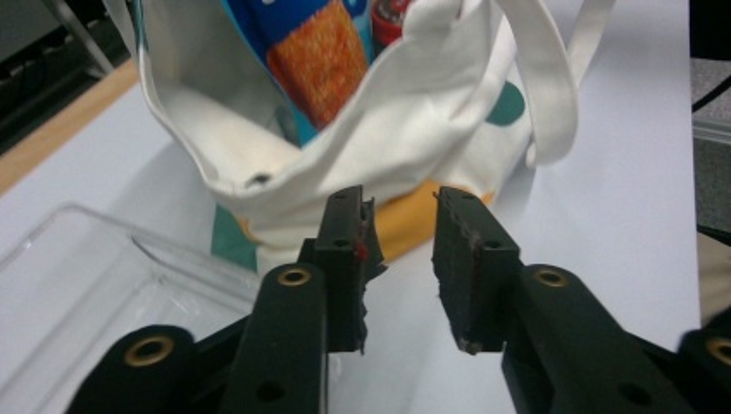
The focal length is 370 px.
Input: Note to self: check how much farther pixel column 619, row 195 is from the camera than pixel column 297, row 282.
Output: 17.3 centimeters
